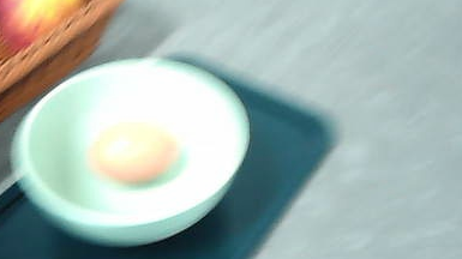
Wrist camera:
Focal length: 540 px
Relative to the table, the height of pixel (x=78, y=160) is 1.1 inches.
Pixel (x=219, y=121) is 2.0 inches above the table.
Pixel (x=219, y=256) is 0.0 inches above the table.
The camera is 11.6 inches above the table.
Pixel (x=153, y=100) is 1.8 inches above the table.
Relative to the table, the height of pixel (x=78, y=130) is 1.5 inches.
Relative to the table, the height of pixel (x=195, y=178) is 0.9 inches.
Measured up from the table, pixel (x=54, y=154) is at 1.7 inches.
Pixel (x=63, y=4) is 2.4 inches above the table.
